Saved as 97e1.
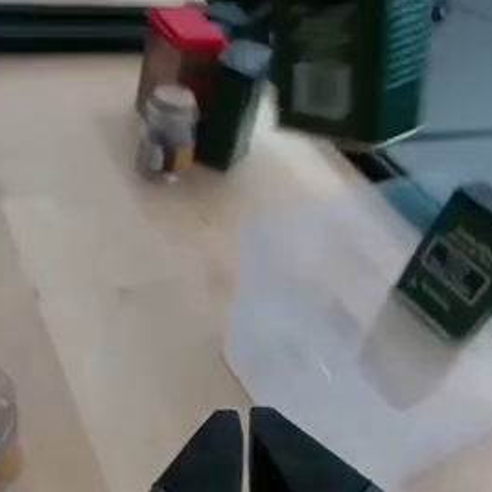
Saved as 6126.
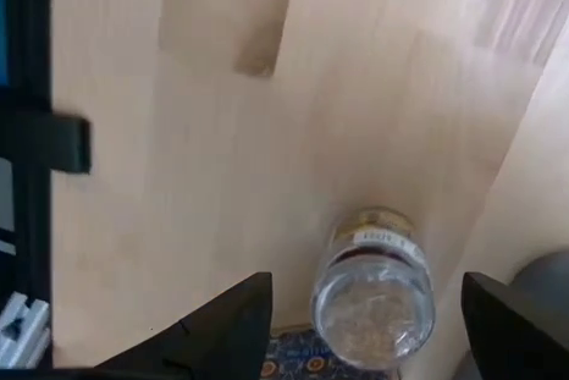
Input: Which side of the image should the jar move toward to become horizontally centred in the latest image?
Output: Left.
